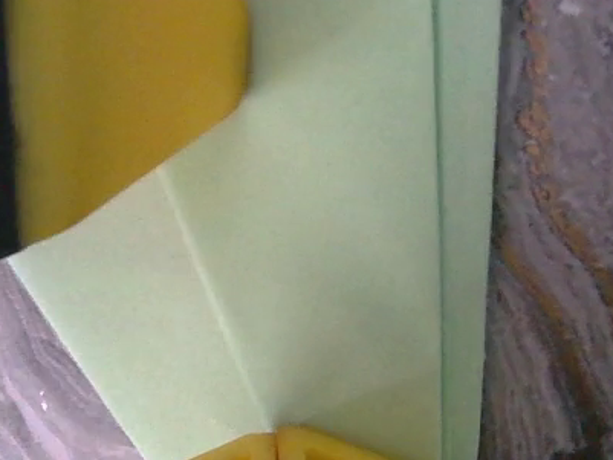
In this photo, does the paper seen at column 364, row 173 lie less than 4 centimeters from the point the shot was taken from? Return a boolean. -> false
In this photo, does the surface at column 581, row 234 lie less than 10 centimeters from the point the shot was taken from? Return a boolean. -> true
In this photo, does the surface at column 462, row 356 lie less than 20 centimeters from the point the shot was taken from? Return a boolean. -> true
In this photo, does the surface at column 321, row 272 lie less than 10 centimeters from the point the shot was taken from? Return a boolean. -> true
